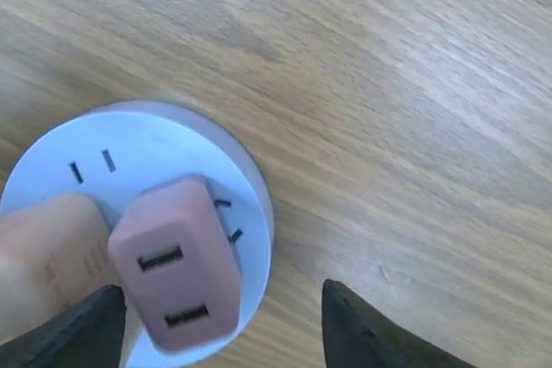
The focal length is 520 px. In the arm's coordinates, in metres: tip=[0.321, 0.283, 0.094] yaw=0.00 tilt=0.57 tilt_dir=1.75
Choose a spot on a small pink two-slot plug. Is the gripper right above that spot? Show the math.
Small pink two-slot plug: pixel (171, 253)
Spot straight below the gripper: (221, 295)
Offset right in the image: about -0.012 m
Offset up in the image: about 0.015 m
Image right, in the arm's axes = (cos(yaw), sin(yaw)) = (cos(0.00), sin(0.00)) = (1.000, 0.000)
Image up, in the arm's axes = (-sin(yaw), cos(yaw)) = (0.000, 1.000)
Move = offset right * image right + offset up * image up = -0.012 * (1.000, 0.000) + 0.015 * (0.000, 1.000) = (-0.012, 0.015) m
Target = tip + move = (0.321, 0.283) + (-0.012, 0.015) = (0.309, 0.298) m
Distance to move = sqrt((-0.012)^2 + 0.015^2) = 0.019 m
Lined up (within 0.02 m)? 0.019 < 0.02, so yes
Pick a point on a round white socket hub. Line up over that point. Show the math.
Round white socket hub: pixel (127, 148)
Spot straight below the gripper: (221, 295)
Offset right in the image: about -0.037 m
Offset up in the image: about 0.036 m
Image right, in the arm's axes = (cos(yaw), sin(yaw)) = (cos(0.00), sin(0.00)) = (1.000, 0.000)
Image up, in the arm's axes = (-sin(yaw), cos(yaw)) = (0.000, 1.000)
Move = offset right * image right + offset up * image up = -0.037 * (1.000, 0.000) + 0.036 * (0.000, 1.000) = (-0.037, 0.036) m
Target = tip + move = (0.321, 0.283) + (-0.037, 0.036) = (0.284, 0.319) m
Distance to move = sqrt((-0.037)^2 + 0.036^2) = 0.052 m
Lined up before the move (within 0.02 m)? 0.052 >= 0.02, so no
